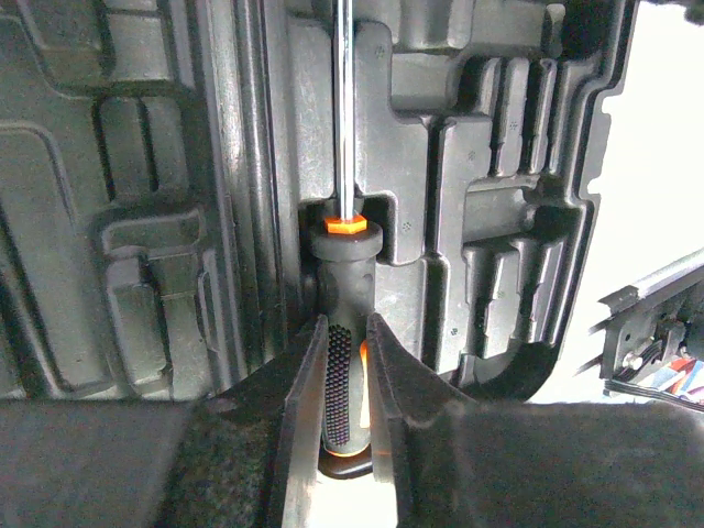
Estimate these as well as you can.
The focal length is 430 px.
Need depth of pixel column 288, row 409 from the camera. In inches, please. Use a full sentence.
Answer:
From the viewpoint of this photo, pixel column 288, row 409 is 2.8in away.
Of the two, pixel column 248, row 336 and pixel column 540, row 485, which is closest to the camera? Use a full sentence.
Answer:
Depth-wise, of pixel column 248, row 336 and pixel column 540, row 485, the nearer is pixel column 540, row 485.
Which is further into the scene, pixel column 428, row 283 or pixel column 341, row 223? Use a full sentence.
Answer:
Of the pair pixel column 428, row 283 and pixel column 341, row 223, the one farther out is pixel column 428, row 283.
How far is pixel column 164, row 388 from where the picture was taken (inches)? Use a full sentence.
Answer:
The range from the camera to pixel column 164, row 388 is 5.3in.
